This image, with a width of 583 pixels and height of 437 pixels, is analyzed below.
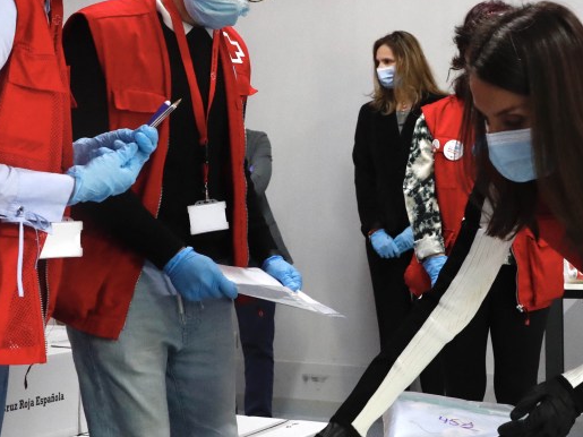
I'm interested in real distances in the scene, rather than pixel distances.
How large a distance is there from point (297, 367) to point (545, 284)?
89.1 inches

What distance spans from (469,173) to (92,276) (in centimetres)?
64

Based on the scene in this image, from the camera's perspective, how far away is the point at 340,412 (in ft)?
4.58

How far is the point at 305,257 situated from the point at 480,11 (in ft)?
7.87

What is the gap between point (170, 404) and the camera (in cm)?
155

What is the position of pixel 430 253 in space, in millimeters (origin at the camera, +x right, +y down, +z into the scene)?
(399, 99, 2599)

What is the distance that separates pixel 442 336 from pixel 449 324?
3 centimetres

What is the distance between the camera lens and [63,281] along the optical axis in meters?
1.47

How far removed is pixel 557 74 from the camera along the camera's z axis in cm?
122

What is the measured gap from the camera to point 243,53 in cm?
173

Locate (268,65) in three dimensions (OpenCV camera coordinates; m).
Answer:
(-0.11, -0.77, 4.55)

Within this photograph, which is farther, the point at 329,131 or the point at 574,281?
the point at 329,131

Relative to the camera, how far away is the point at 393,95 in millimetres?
3546

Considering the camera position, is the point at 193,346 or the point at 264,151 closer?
the point at 193,346

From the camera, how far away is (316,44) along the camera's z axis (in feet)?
14.5

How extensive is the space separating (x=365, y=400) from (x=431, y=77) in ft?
7.45

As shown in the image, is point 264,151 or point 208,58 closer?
point 208,58

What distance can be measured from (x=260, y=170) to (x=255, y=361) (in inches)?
31.5

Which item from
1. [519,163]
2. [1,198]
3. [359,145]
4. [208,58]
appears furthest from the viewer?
[359,145]

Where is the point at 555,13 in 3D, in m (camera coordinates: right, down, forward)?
(0.37, -0.28, 1.24)

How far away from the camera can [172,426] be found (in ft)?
5.12

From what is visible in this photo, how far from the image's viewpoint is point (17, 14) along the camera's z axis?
109 cm

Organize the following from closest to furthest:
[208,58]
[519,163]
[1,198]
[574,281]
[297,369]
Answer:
[1,198] < [519,163] < [208,58] < [574,281] < [297,369]
